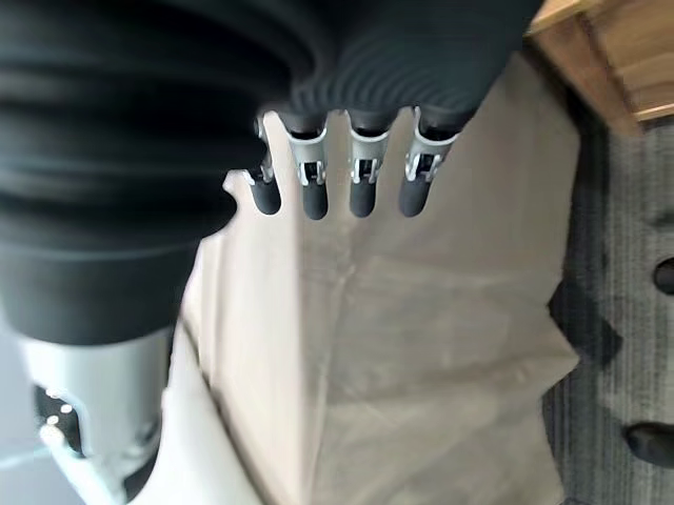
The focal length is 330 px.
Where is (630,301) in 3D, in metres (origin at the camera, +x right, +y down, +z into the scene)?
(0.456, 0.048, 0.488)

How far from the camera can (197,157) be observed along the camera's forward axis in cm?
5.5

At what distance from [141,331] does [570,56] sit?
1.204 feet

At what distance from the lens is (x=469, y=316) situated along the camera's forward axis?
31.6 centimetres

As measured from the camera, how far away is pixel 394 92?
0.250 ft

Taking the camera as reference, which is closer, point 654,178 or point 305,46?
point 305,46

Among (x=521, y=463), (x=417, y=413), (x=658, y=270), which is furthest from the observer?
(x=658, y=270)

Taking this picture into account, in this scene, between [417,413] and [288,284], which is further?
[417,413]

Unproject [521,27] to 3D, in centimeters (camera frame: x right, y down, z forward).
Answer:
(3.9, -4.7, 6.5)

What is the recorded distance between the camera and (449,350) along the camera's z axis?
29.8cm

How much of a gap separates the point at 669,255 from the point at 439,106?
585 millimetres

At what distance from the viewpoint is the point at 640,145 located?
47.1 centimetres

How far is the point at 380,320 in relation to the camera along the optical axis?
0.851 ft

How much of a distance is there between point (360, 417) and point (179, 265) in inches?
8.86

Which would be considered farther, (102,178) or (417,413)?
(417,413)

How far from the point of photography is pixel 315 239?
232mm

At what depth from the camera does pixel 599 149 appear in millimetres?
505

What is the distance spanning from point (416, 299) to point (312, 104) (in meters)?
0.228

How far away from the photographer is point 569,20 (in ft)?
0.769

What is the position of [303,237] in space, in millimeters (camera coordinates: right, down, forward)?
(-12, -22, 229)

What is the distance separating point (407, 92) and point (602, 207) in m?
0.596

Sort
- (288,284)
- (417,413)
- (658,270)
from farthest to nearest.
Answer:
(658,270), (417,413), (288,284)
